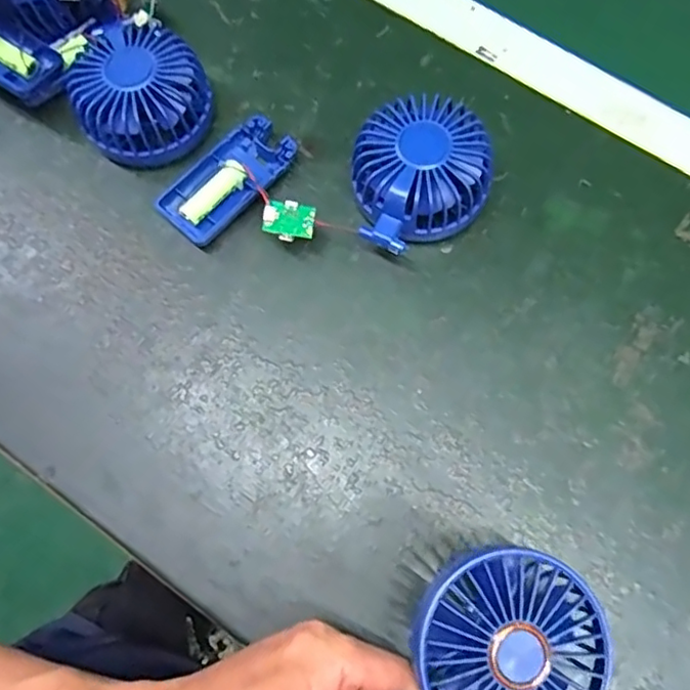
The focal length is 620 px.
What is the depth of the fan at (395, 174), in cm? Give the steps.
Opposite edges: (285, 242), (457, 101)
Actual size ≈ 13.9 cm
Apparent size = √((457 − 285)² + (242 − 101)²) = 222 px
Depth = focal length × actual size ÷ apparent size = 620 × 13.9 ÷ 222 = 38.8 cm
